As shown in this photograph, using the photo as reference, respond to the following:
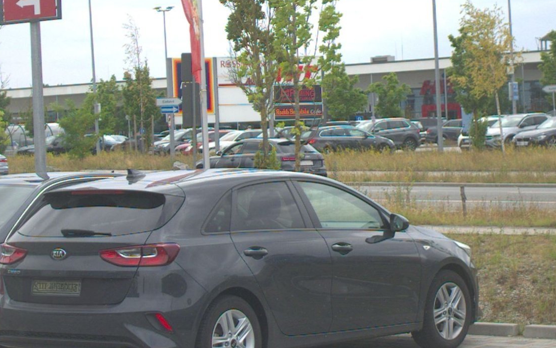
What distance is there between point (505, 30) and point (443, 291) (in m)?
44.6

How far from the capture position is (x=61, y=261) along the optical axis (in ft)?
37.1

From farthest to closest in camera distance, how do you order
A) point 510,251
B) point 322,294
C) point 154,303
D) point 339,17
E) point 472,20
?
point 472,20 → point 510,251 → point 339,17 → point 322,294 → point 154,303

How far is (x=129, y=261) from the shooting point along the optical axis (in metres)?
11.0

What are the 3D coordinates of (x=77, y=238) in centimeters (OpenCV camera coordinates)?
(-133, 42, 1137)

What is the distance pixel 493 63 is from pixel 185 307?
46159 mm

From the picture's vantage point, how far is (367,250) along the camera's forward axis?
1239cm

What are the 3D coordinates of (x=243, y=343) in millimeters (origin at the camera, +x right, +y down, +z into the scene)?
(-228, 1098, 11255)

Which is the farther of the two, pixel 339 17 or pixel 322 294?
pixel 339 17

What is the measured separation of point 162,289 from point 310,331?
1.43 meters

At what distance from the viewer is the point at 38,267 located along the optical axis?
1130 cm

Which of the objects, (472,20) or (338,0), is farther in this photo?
(472,20)

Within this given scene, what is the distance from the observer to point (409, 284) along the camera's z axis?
1266 centimetres

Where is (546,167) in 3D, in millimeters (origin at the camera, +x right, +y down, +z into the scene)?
(8307, -208, 53544)

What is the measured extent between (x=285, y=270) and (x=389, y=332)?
1.31 m

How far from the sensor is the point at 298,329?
11.6 meters

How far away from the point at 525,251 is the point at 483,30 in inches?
1341

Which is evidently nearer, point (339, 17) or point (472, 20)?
point (339, 17)

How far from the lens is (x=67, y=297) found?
11223 millimetres

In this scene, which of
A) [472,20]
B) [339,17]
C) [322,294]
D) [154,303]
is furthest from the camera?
[472,20]

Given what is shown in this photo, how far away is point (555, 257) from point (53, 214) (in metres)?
12.0

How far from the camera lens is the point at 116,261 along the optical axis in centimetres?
1089

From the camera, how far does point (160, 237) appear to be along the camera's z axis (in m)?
11.0
